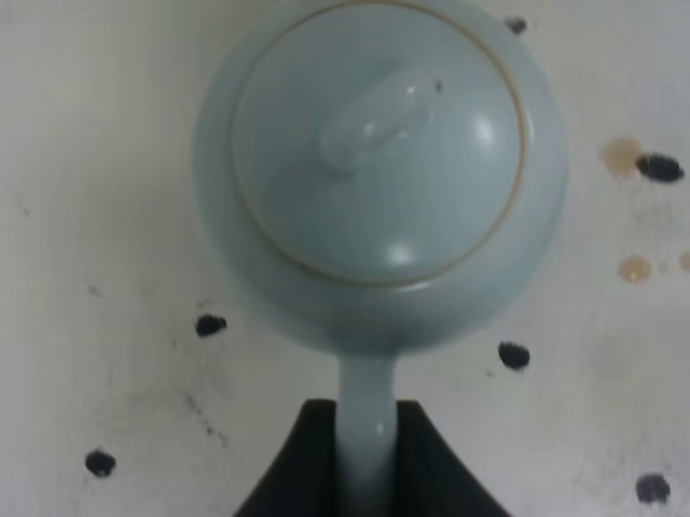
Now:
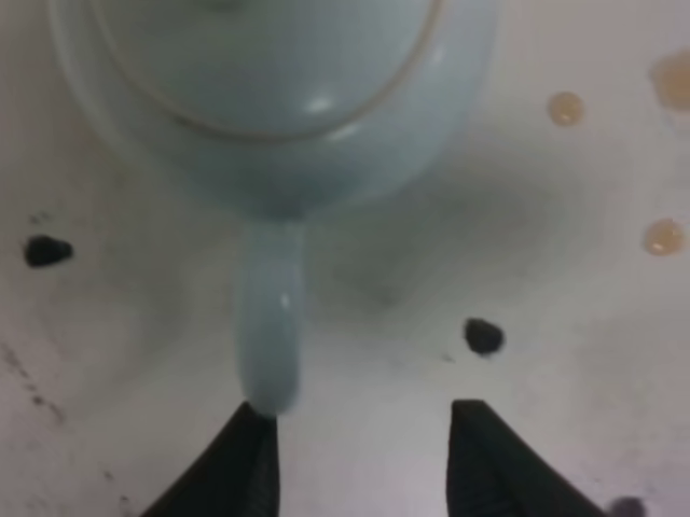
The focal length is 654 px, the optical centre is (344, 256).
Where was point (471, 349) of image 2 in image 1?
[506, 365]
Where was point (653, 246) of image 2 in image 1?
[630, 276]
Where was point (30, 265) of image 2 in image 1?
[200, 335]
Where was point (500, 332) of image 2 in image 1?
[526, 351]
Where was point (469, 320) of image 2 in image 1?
[502, 344]
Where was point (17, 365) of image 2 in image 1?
[195, 405]
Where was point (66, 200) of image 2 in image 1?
[220, 291]
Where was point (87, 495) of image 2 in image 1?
[245, 497]
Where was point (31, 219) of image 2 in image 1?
[200, 305]
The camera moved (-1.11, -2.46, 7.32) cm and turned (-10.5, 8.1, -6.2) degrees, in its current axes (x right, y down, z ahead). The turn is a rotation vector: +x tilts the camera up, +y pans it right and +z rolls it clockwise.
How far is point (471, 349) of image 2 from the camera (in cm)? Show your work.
In image 1: (506, 365)
Lens distortion: small
Corrected for the turn = (506, 365) rotated by (10.5, -8.1, 6.2) degrees = (403, 254)
Parallax in y = 254 − 349 = -95 px
Pixels from centre = 254 − 256 = -2 px
Depth = (focal length × move down − pixels from centre × move ahead) / parallax = (654 × (-2.46) − (-2) × 7.32) / (-95) = (-1608.84 − (-14.64)) / (-95) = -1594.2 / (-95) = 16.8 cm
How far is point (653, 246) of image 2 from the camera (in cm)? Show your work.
In image 1: (630, 276)
Lens distortion: small
Corrected for the turn = (630, 276) rotated by (10.5, -8.1, 6.2) degrees = (530, 182)
Parallax in x = 530 − 653 = -123 px
Pixels from centre = 530 − 344 = 186 px
Depth = (focal length × move right − pixels from centre × move ahead) / parallax = (654 × (-1.11) − 186 × 7.32) / (-123) = (-725.94 − 1361.52) / (-123) = -2087.46 / (-123) = 17.0 cm
